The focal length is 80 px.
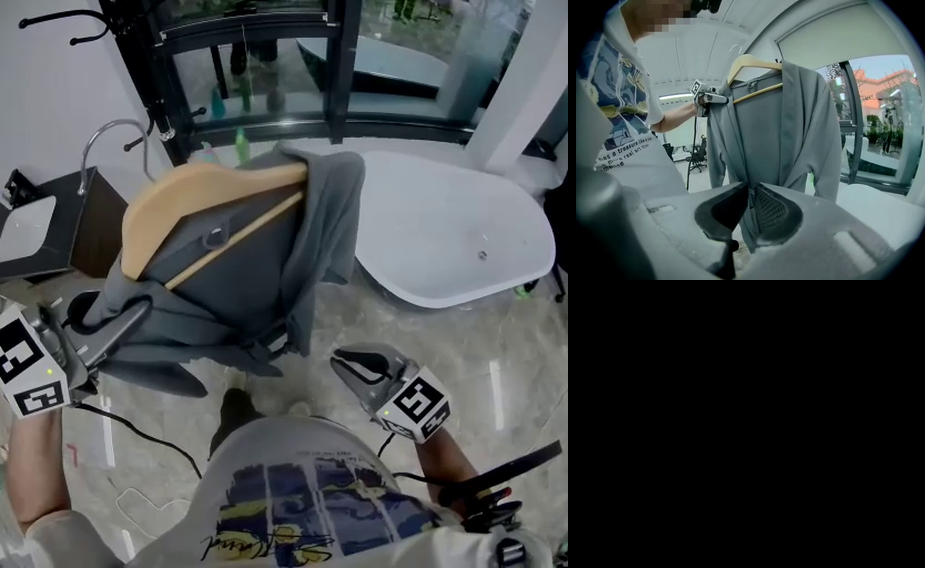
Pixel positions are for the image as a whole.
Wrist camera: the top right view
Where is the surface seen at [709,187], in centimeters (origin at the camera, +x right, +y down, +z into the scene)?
(-88.7, 102.3, 158.7)

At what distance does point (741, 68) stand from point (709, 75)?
2.68 meters

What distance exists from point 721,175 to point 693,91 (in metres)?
0.38

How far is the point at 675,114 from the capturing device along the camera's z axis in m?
0.32

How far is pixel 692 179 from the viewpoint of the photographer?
1.88 m

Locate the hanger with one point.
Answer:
[751, 63]

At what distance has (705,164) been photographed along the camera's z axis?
2.75 meters

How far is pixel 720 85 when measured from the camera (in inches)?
96.57

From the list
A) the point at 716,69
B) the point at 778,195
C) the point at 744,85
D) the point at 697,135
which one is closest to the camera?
the point at 778,195

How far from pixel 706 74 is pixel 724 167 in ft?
9.04

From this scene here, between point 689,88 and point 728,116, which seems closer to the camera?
point 728,116

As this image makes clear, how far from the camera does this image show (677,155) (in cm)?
303.0

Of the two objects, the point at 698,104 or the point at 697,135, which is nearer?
the point at 698,104

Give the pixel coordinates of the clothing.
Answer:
(785, 125)

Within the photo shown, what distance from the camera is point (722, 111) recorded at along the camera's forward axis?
292 mm

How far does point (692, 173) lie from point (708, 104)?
2674 mm

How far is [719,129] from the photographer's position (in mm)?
305

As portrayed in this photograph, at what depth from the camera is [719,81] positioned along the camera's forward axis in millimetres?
2394

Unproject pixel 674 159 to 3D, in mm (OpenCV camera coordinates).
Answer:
(-3261, 820, 2901)
